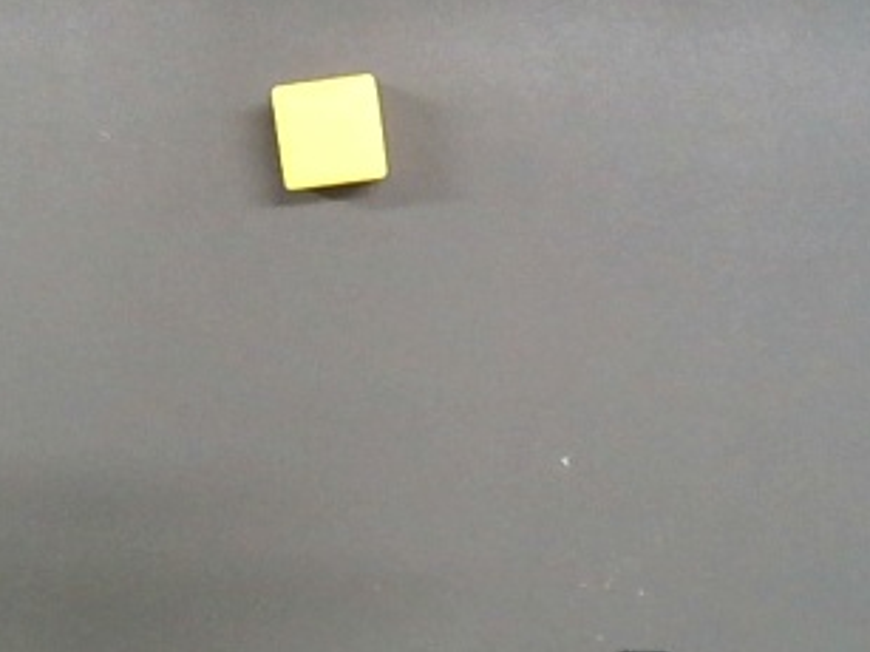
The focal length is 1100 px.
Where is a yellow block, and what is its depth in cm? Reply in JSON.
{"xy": [327, 117], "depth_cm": 53.0}
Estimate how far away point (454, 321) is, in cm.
58.4
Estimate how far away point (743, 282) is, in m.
0.577
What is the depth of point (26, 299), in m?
0.590
